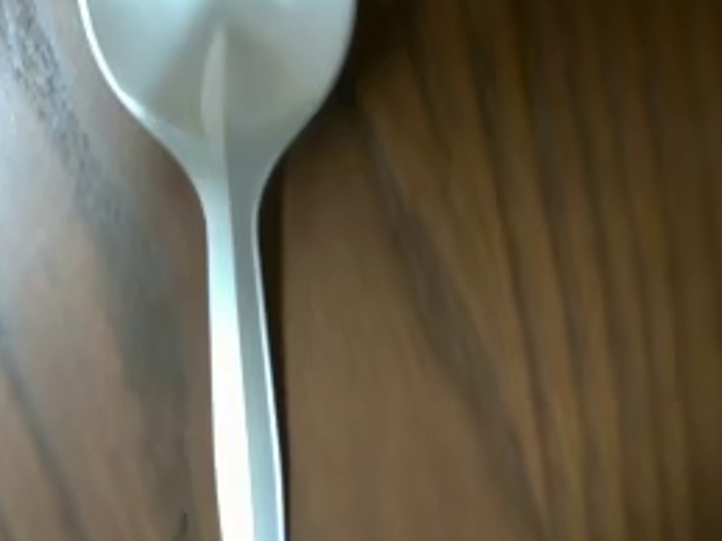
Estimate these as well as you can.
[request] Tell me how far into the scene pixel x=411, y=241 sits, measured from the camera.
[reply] 15.4 centimeters
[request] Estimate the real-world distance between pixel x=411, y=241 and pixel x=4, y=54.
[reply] 7.1 centimeters
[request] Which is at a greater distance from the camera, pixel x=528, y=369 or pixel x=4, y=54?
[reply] pixel x=528, y=369
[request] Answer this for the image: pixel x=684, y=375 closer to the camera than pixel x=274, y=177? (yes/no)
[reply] no
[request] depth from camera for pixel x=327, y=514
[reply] 17.8 centimeters
